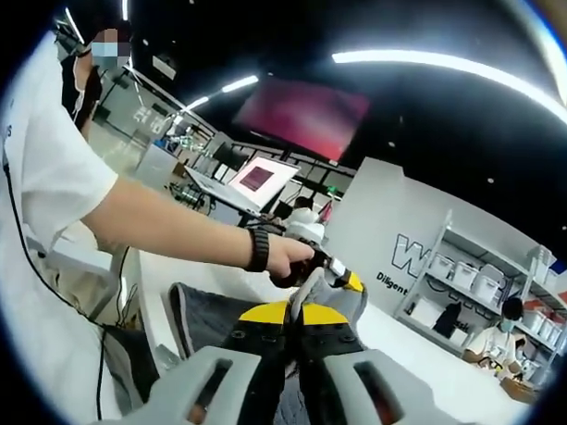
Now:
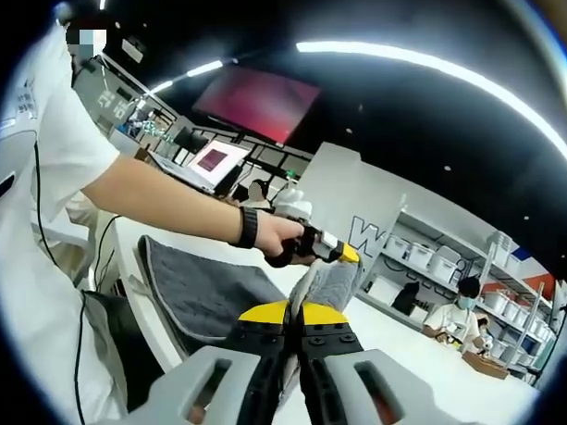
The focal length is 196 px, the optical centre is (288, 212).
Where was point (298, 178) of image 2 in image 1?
[341, 195]
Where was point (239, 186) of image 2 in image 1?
[280, 203]
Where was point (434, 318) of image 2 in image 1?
[476, 343]
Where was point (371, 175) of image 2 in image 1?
[414, 190]
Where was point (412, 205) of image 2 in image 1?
[457, 221]
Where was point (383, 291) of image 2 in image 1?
[425, 313]
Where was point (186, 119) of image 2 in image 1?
[224, 135]
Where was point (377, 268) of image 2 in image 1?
[421, 288]
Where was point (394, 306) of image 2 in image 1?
[435, 328]
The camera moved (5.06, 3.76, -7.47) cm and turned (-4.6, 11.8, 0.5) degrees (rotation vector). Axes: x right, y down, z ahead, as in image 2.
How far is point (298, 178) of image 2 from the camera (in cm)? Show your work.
In image 1: (341, 195)
Lens distortion: small
Corrected for the turn = (341, 195) rotated by (4.6, -11.8, -0.5) degrees = (299, 180)
Disparity in y = 180 - 178 = 2 px, too small to triangulate
Estimated depth ≈ 410.1 cm
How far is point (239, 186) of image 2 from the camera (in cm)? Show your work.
In image 1: (280, 203)
Lens distortion: small
Corrected for the turn = (280, 203) rotated by (4.6, -11.8, -0.5) degrees = (238, 187)
Disparity in x = 238 - 239 = -1 px, too small to triangulate
Estimated depth ≈ 435.7 cm
